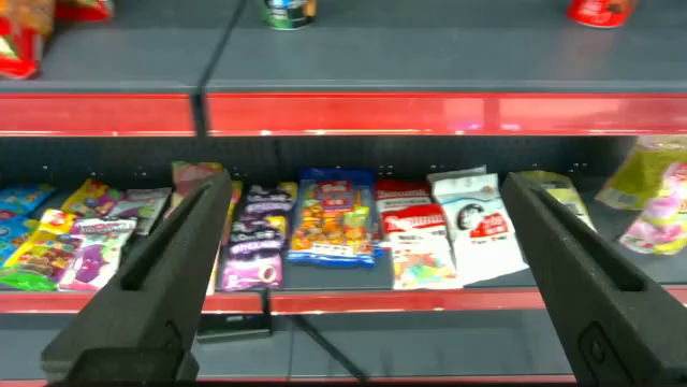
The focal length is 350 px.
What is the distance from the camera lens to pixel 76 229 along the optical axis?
709mm

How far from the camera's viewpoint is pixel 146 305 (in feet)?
0.243

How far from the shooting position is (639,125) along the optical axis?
336 millimetres

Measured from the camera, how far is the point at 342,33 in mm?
406

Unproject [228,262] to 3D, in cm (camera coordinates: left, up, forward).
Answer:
(21.3, -11.5, 65.1)

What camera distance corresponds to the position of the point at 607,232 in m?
0.731

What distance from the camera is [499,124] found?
33.5cm

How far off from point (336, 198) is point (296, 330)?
17.62 inches

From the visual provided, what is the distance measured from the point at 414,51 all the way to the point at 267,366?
839 millimetres

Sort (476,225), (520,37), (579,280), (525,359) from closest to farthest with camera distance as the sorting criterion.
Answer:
(579,280) < (520,37) < (476,225) < (525,359)

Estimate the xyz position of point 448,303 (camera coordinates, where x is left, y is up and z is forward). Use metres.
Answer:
(-0.194, -0.190, 0.650)

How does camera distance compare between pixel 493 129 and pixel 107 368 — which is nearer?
pixel 107 368

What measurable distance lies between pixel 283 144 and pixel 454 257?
0.415 metres

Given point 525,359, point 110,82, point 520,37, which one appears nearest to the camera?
point 110,82

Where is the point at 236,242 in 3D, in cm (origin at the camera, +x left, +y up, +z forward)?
(20.6, -8.1, 68.2)

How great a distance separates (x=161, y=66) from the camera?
0.353 m

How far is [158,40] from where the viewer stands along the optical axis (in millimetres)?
398

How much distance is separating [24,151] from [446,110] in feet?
2.935

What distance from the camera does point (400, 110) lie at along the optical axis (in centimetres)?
32.9

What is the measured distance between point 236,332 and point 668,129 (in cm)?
93.4

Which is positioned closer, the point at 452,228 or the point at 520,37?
the point at 520,37
